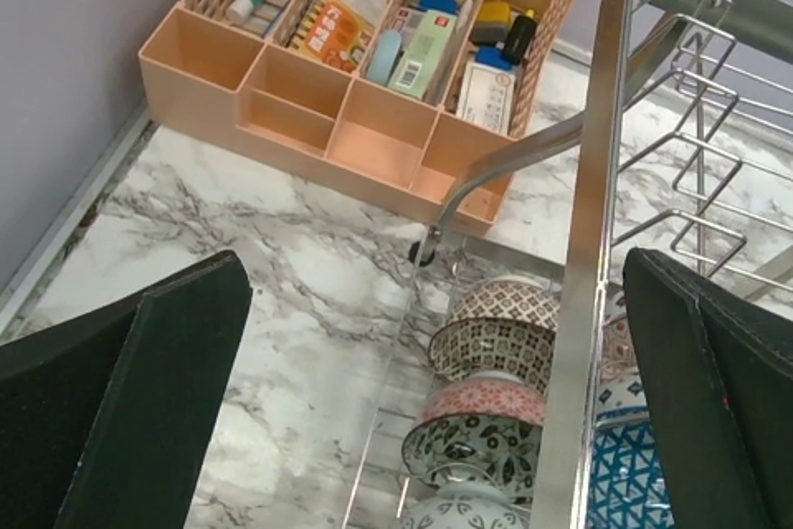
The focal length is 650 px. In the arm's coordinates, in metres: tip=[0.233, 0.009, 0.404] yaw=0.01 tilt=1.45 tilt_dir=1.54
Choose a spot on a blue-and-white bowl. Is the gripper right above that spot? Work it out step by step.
Blue-and-white bowl: at (631, 513)
Where the gripper would land: (305, 492)
Offset right in the image: about 0.215 m
Offset up in the image: about -0.019 m
Image right, in the arm's axes = (cos(yaw), sin(yaw)) = (cos(0.01), sin(0.01)) = (1.000, 0.010)
Image up, in the arm's axes = (-sin(yaw), cos(yaw)) = (-0.010, 1.000)
Move = offset right * image right + offset up * image up = 0.215 * (1.000, 0.010) + (-0.019) * (-0.010, 1.000) = (0.215, -0.017) m
New position = tip + move = (0.233, 0.009) + (0.215, -0.017) = (0.448, -0.008) m
Distance to move = sqrt(0.215^2 + (-0.017)^2) = 0.216 m
Lined up (within 0.02 m)? 0.216 >= 0.02, so no
